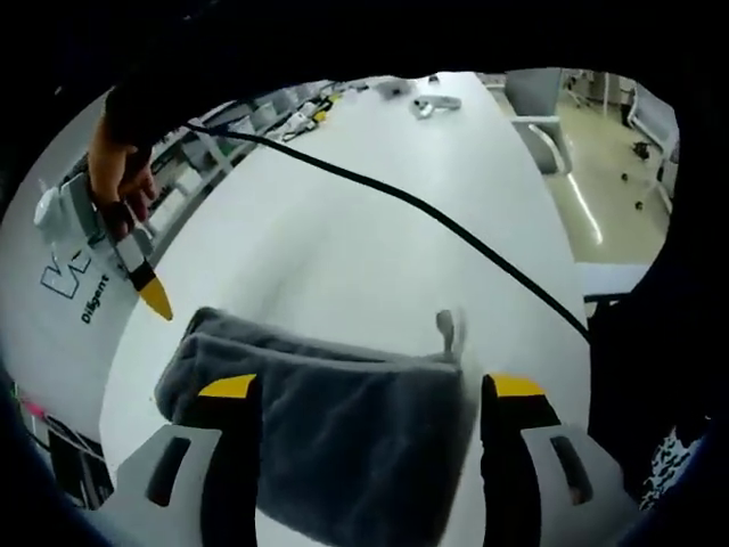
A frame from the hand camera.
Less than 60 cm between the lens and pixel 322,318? yes
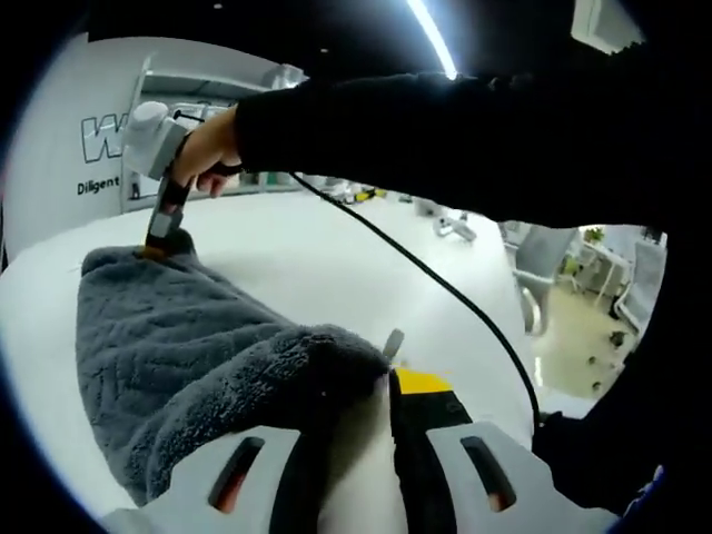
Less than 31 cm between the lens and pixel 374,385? yes
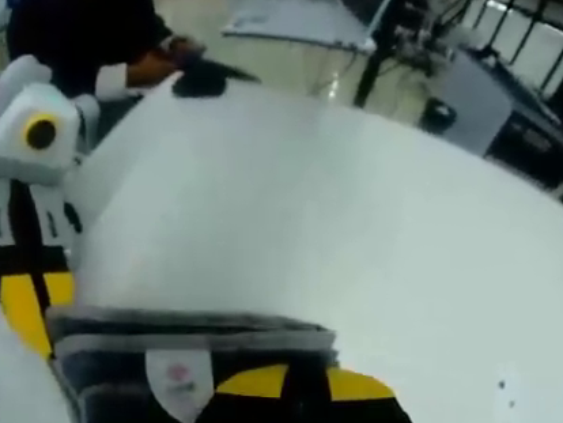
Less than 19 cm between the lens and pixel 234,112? no
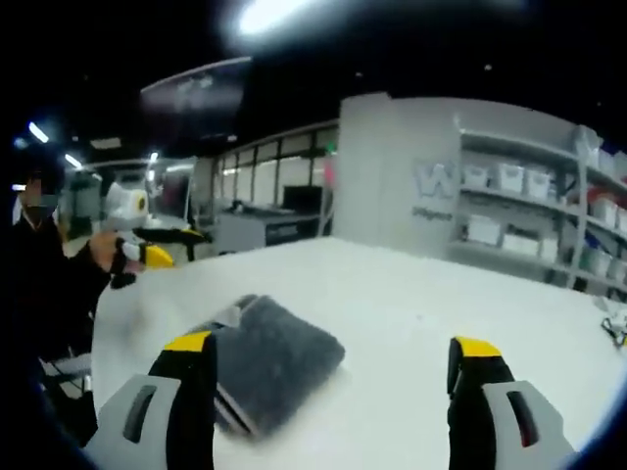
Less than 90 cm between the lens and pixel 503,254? no
